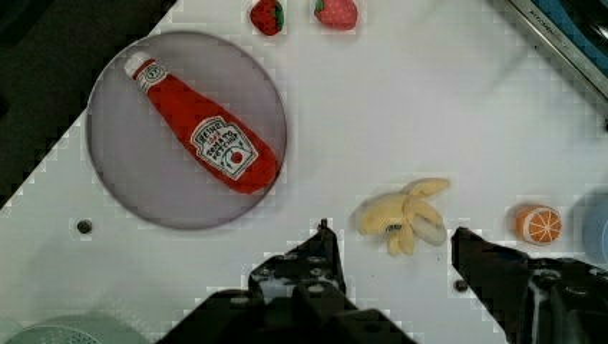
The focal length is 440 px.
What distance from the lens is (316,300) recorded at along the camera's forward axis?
10.4 centimetres

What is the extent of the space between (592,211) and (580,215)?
17 millimetres

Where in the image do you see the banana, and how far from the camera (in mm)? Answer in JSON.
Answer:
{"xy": [400, 215], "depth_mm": 553}

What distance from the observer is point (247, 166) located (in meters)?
0.492

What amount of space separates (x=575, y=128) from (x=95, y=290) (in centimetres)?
65.2

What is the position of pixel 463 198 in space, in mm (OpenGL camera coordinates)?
(198, -42, -576)

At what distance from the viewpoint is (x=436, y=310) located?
1.879 ft

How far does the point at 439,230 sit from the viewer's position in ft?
1.849

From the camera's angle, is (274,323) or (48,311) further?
(48,311)

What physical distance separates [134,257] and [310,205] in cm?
23.3

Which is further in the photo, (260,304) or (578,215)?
(578,215)

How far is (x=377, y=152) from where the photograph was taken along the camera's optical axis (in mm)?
572

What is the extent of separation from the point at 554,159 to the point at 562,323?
0.544 meters

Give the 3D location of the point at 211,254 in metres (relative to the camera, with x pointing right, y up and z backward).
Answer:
(-0.128, -0.112, -0.563)

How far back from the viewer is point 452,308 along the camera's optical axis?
573mm

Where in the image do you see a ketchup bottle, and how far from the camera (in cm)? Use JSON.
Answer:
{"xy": [208, 135], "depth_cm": 49.0}

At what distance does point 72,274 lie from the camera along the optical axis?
1.831ft

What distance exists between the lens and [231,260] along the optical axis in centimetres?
56.4

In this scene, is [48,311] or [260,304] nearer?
[260,304]

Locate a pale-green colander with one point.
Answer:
(65, 328)
